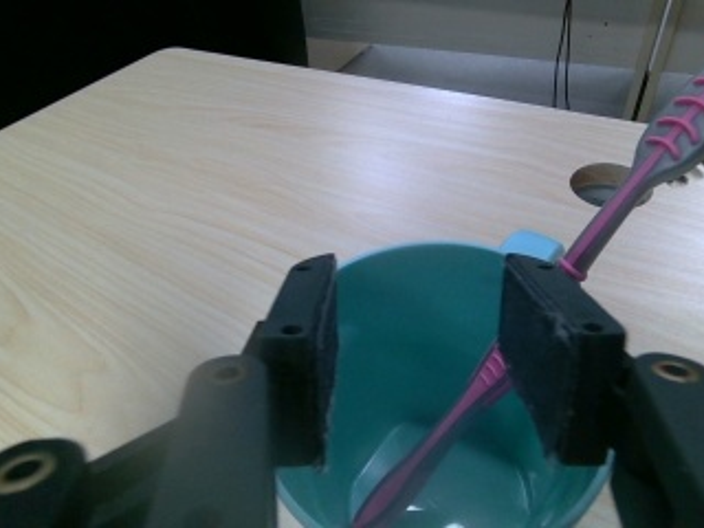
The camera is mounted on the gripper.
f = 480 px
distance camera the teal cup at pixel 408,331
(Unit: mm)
Around 165 mm
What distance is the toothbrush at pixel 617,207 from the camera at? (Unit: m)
Around 0.085 m
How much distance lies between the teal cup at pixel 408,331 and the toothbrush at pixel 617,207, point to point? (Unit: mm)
Around 91 mm
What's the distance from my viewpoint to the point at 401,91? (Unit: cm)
Around 44.0 cm
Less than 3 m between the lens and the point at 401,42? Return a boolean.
True
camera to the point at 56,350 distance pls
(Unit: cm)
Around 27.6 cm
